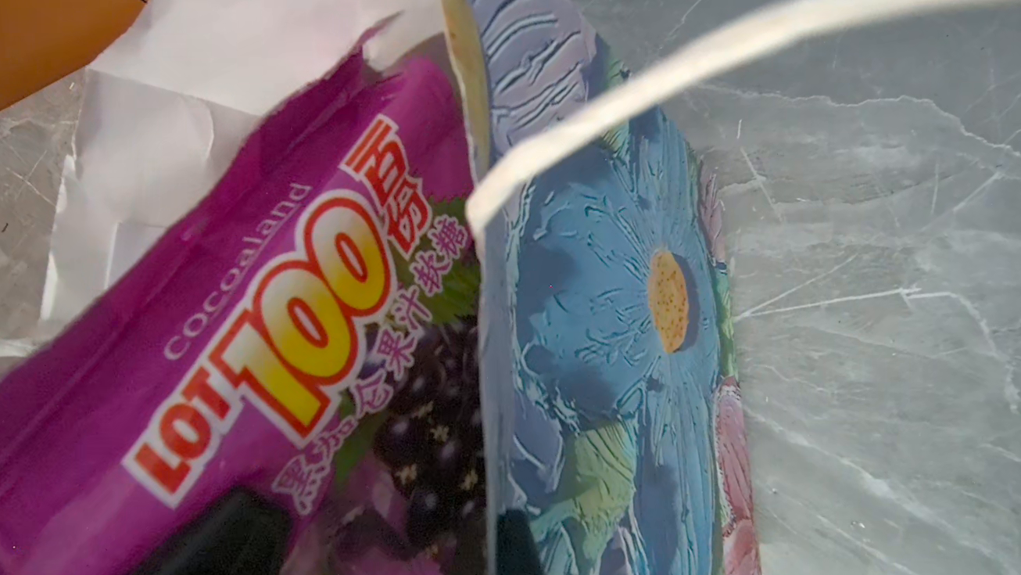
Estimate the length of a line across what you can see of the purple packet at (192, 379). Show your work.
Physical span ≈ 6.6 cm
Opposite edges: (114, 286), (330, 544)
Span in the image = √((330 − 114)² + (544 − 286)²) = 336 px
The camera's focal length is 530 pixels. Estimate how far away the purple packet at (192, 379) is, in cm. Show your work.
Distance from the camera = focal length × physical span ÷ span in the image = 530 × 6.6 ÷ 336 = 10.4 cm
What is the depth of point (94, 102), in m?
0.144
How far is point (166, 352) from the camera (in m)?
0.097
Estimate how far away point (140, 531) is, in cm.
8.6
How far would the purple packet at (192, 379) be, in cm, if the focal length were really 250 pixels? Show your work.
Distance from the camera = focal length × physical span ÷ span in the image = 250 × 6.6 ÷ 336 = 4.9 cm
